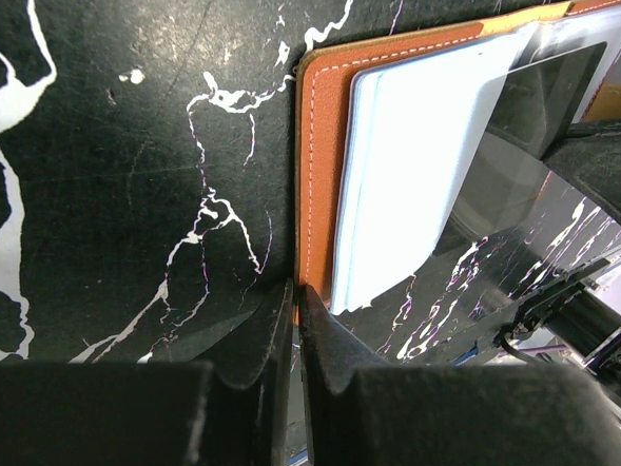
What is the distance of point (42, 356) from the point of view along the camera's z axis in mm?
105

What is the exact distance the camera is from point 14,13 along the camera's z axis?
0.198ft

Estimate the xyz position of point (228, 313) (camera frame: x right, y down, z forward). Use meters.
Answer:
(-0.028, 0.027, 0.139)

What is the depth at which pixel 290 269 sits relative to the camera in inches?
5.66

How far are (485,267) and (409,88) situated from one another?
188mm

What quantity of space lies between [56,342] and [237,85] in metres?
0.080

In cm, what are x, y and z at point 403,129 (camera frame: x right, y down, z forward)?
(2.6, -2.9, 11.7)

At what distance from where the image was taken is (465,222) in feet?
0.585

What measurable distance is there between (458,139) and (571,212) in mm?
217

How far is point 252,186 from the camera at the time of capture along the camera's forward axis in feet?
0.359

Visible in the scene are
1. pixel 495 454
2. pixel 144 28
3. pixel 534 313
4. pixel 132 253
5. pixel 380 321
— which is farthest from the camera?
pixel 534 313

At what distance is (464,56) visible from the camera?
0.374 ft

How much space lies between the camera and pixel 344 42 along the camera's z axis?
98 mm

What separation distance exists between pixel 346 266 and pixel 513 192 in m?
0.093

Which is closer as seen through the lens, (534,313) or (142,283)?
(142,283)

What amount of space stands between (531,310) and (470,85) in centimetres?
37.1

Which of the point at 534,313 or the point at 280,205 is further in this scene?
the point at 534,313

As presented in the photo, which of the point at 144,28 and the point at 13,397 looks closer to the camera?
the point at 13,397

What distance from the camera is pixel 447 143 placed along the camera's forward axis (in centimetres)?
13.3

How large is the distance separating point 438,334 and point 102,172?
272 mm

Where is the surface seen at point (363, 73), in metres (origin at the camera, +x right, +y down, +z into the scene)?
(0.013, -0.038, 0.099)

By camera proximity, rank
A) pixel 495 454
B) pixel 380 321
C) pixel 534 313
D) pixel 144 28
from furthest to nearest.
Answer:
pixel 534 313, pixel 380 321, pixel 144 28, pixel 495 454

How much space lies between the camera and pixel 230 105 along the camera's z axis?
0.091m
